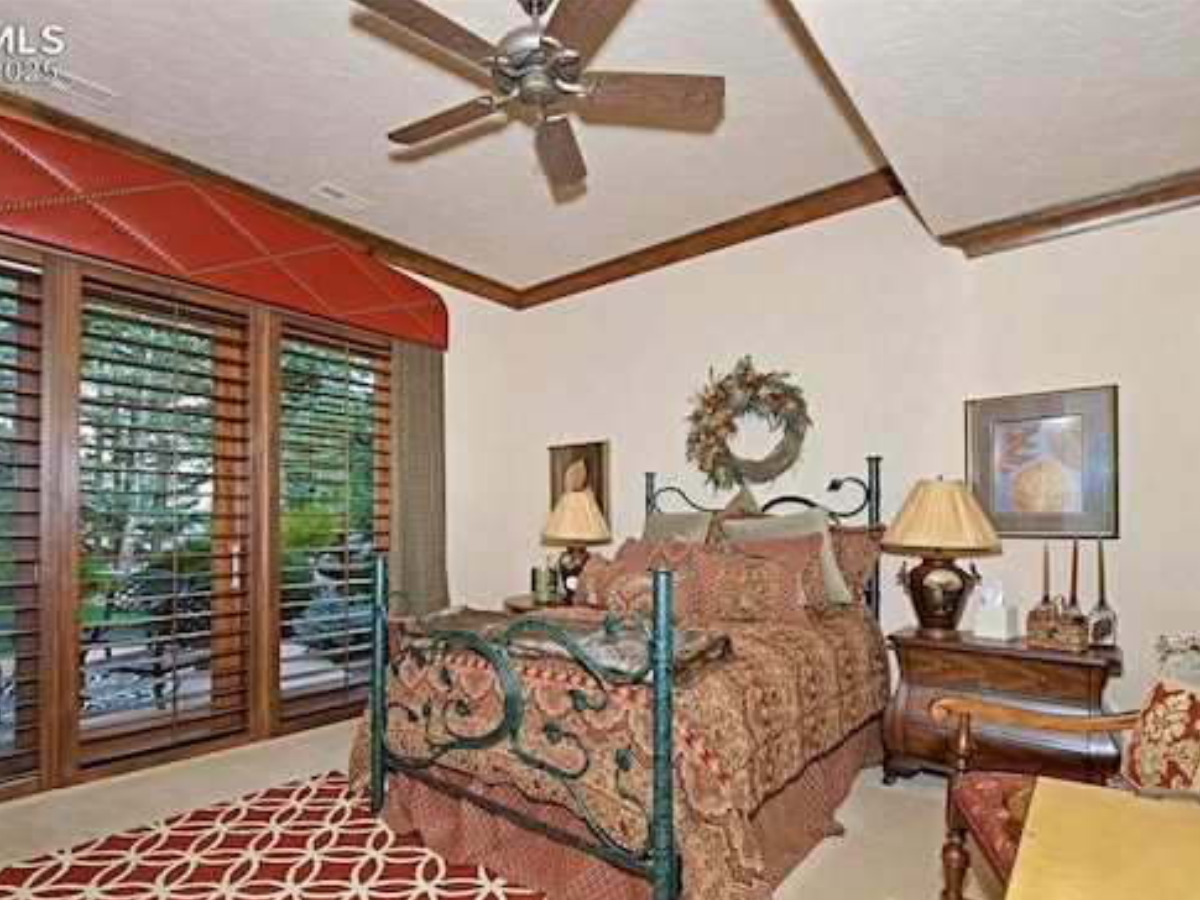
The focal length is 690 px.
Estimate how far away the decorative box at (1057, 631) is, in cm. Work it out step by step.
Endpoints: (1025, 628), (1088, 628)
Real size ~ 27.2 cm
Apparent size = 1088 - 1025 = 63 px
Depth = focal length * real size / apparent size = 690 * 27.2 / 63 = 297.9 cm
